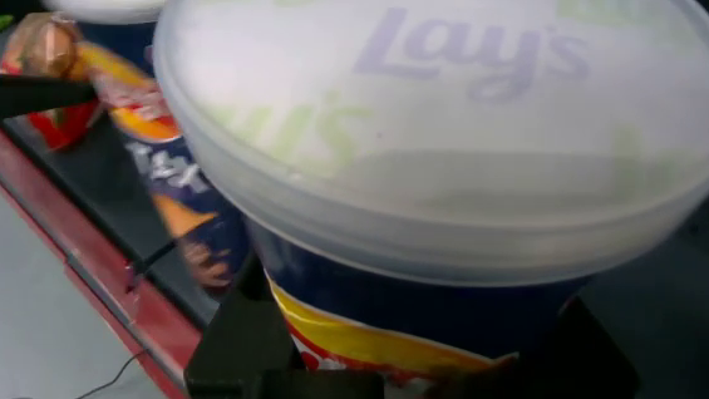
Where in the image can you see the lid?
(456, 117)

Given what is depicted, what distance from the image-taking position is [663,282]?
0.309 metres

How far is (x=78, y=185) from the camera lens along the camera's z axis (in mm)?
357

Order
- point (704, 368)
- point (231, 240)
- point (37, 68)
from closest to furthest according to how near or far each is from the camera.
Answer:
point (231, 240)
point (704, 368)
point (37, 68)

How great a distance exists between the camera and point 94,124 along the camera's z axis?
15.94 inches

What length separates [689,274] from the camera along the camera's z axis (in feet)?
1.029

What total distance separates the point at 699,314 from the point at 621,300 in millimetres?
52

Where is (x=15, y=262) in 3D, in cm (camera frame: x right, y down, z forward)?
(-106.9, 20.0, 130.5)

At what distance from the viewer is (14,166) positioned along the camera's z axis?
0.383 metres

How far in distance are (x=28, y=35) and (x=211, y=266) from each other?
35.0 cm

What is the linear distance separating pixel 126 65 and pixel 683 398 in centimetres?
34.8

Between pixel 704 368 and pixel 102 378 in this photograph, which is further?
pixel 102 378

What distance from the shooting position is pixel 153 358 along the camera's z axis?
277mm

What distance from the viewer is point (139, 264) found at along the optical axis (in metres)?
0.305

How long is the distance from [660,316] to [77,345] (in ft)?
4.443

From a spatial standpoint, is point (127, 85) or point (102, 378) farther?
point (102, 378)

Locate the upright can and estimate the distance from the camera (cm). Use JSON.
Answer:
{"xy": [158, 143], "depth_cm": 17.3}

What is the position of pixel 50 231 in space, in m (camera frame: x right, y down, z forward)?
(-0.258, 0.027, 0.352)

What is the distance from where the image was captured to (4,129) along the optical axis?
40.0cm
